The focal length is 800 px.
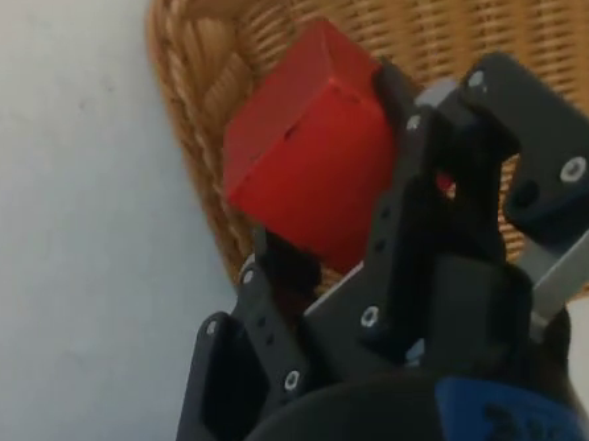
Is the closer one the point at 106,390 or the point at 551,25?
the point at 551,25

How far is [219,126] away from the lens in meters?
0.34

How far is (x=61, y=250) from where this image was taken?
42.2cm

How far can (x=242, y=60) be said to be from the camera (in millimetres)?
357

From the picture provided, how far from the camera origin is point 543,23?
361mm

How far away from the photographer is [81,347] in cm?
45.7

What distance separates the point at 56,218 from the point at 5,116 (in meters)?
0.06

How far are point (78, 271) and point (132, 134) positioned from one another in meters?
0.09

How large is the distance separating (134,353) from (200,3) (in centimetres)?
22.8

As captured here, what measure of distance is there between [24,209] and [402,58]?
203 millimetres

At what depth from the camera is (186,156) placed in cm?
32.7

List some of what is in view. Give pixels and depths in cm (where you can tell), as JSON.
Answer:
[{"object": "wicker basket", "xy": [482, 4], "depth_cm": 35.6}, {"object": "red cube", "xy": [311, 149]}]

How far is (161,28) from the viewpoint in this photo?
30.0 cm

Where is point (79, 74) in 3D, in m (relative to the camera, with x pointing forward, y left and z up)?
(0.373, 0.100, 0.068)

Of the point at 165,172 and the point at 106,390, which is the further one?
the point at 106,390

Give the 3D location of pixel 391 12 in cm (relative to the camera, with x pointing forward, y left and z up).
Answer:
(35.5, -4.1, 8.9)

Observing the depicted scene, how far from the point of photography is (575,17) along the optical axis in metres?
0.36

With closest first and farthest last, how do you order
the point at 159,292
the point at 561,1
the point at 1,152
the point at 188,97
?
1. the point at 188,97
2. the point at 561,1
3. the point at 1,152
4. the point at 159,292
